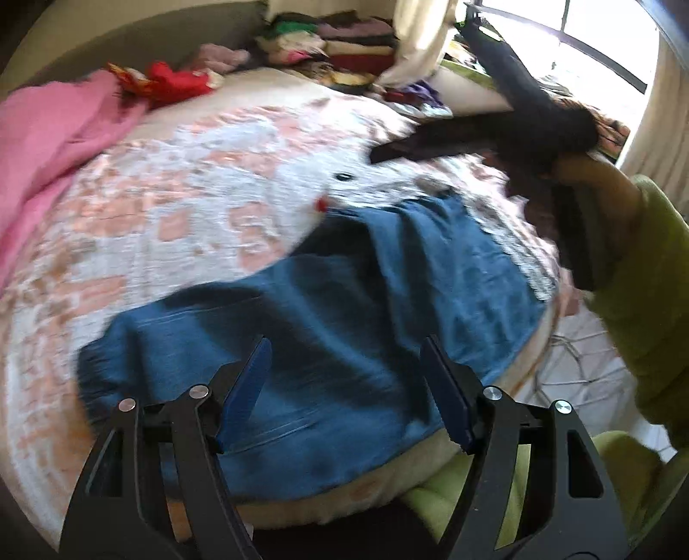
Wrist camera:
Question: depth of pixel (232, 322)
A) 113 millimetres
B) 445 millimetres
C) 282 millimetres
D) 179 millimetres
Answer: D

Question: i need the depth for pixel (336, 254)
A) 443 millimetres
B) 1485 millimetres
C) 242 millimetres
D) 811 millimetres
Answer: C

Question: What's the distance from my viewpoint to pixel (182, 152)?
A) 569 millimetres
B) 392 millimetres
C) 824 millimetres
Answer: B

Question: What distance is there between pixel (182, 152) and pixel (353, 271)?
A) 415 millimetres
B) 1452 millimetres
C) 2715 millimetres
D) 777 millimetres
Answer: A

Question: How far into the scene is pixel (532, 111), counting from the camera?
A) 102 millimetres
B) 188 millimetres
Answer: A

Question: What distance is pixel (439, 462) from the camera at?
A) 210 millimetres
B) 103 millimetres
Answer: A

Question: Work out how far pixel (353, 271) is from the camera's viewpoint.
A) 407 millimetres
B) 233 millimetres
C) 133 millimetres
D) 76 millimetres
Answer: B

